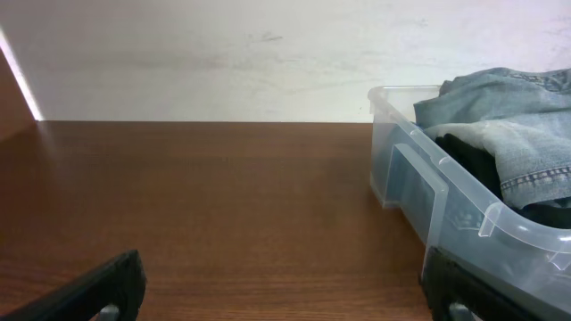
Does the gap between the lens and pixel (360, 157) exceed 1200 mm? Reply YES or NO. NO.
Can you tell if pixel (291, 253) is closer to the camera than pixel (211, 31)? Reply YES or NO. YES.
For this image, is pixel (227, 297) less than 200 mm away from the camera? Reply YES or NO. NO.
